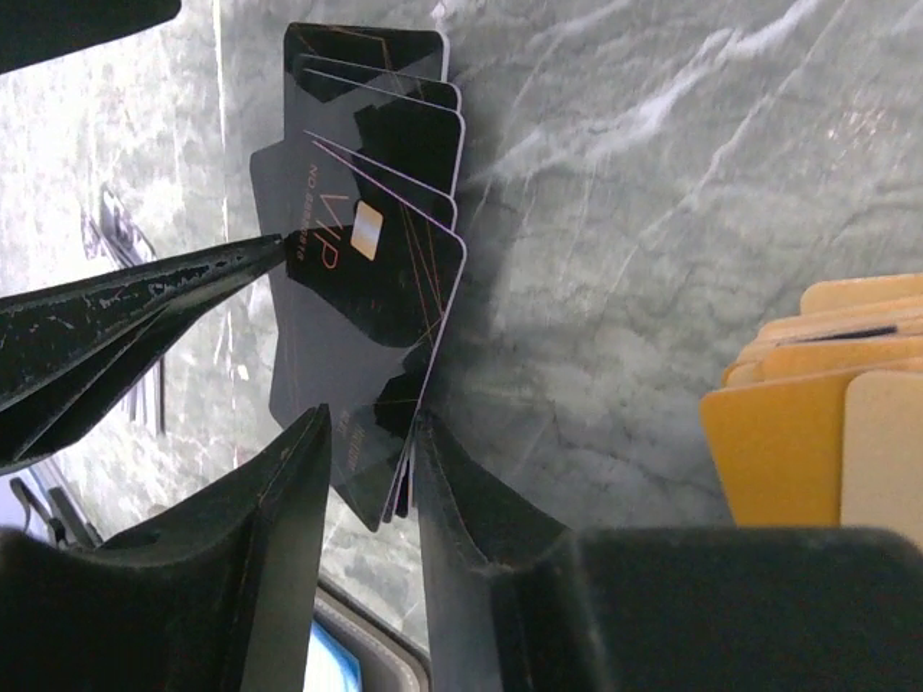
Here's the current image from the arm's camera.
<question>The gripper tips — how far from the card at (x=920, y=431), in metres? Leave out the unit.</question>
<answer>0.104</answer>
